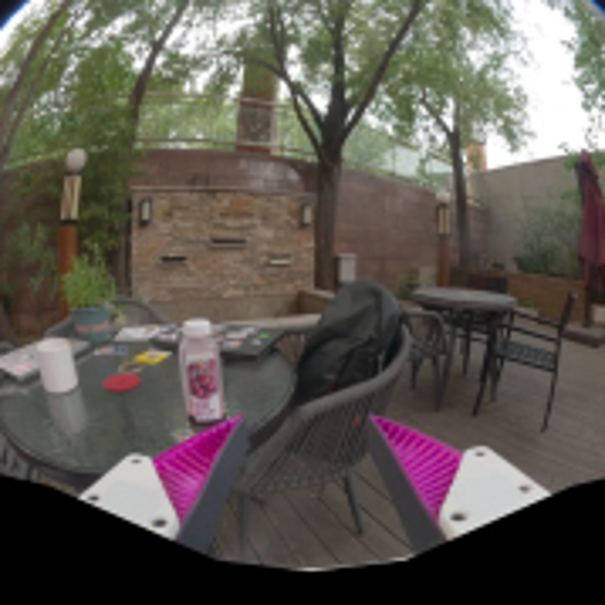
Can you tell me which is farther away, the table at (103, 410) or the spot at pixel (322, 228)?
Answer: spot at pixel (322, 228)
